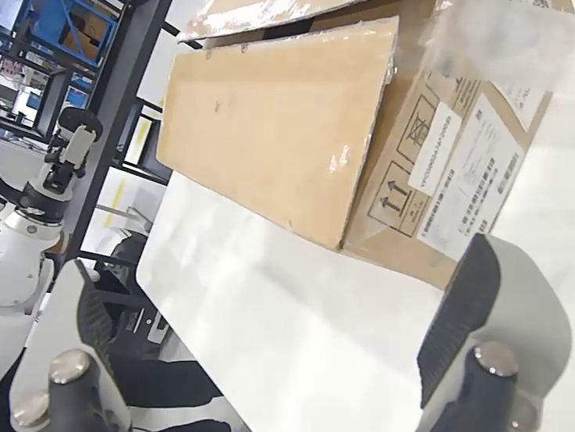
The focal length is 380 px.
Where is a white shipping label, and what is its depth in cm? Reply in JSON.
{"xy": [482, 168], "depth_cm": 26.1}
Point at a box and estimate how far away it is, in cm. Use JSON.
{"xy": [319, 110], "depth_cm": 22.2}
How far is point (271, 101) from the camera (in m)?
0.26
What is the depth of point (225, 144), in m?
0.30
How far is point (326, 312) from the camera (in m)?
0.41
